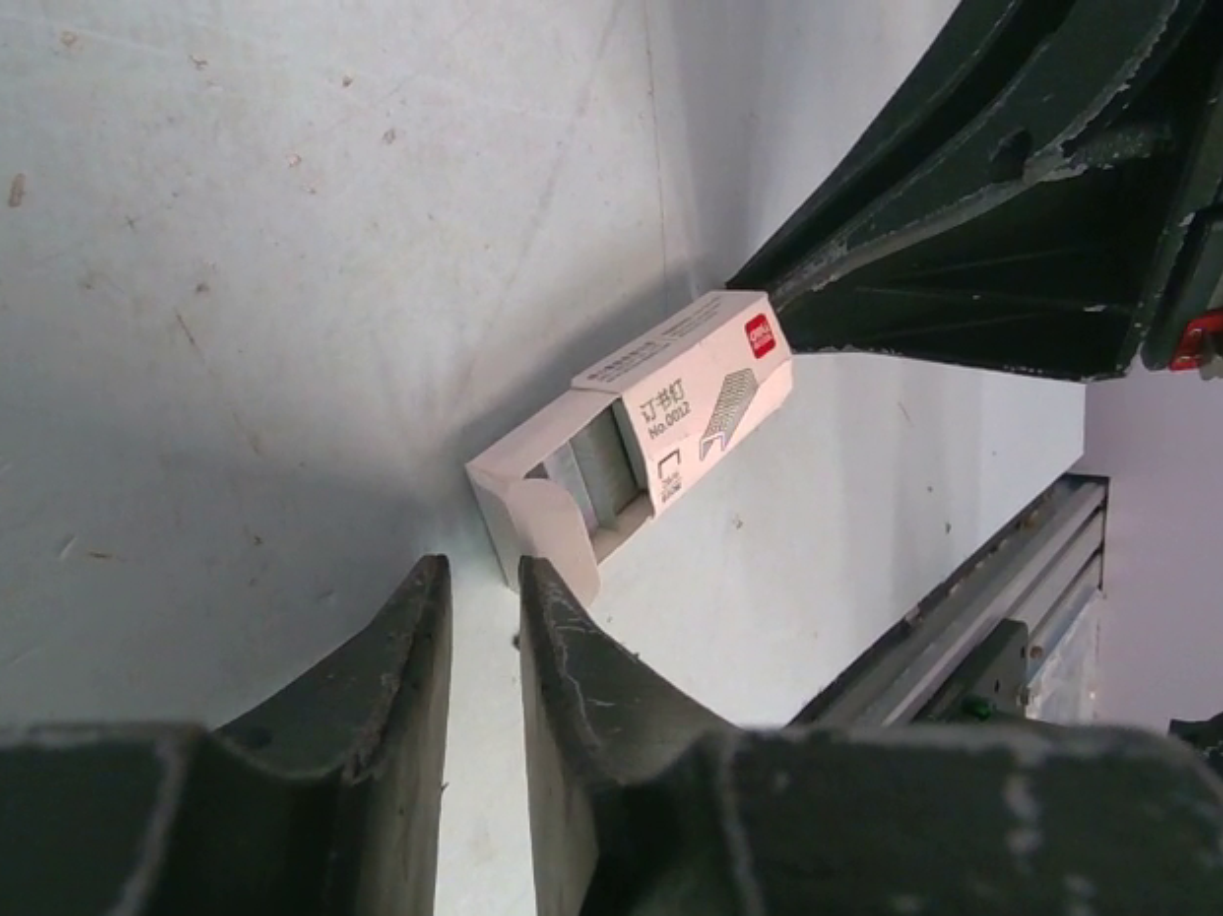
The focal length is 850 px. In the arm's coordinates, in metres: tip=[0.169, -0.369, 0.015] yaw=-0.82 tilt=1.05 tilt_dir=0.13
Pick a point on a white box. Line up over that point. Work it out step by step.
White box: pixel (698, 379)
Spot straight below the gripper: (447, 569)
Gap right in the picture ≈ 0.050 m
Gap up in the picture ≈ 0.035 m
Picture right, in the arm's axes = (cos(yaw), sin(yaw)) = (cos(-0.82), sin(-0.82)) = (0.682, -0.731)
Picture up, in the arm's axes = (-sin(yaw), cos(yaw)) = (0.731, 0.682)
Move = gap right × picture right + gap up × picture up = 0.050 × (0.682, -0.731) + 0.035 × (0.731, 0.682) = (0.060, -0.013) m
Goal = tip + move = (0.169, -0.369) + (0.060, -0.013) = (0.229, -0.382) m
Distance to move = √(0.060² + (-0.013)²) = 0.061 m
Lined up before the move (within 0.02 m)? 0.061 ≥ 0.02, so no
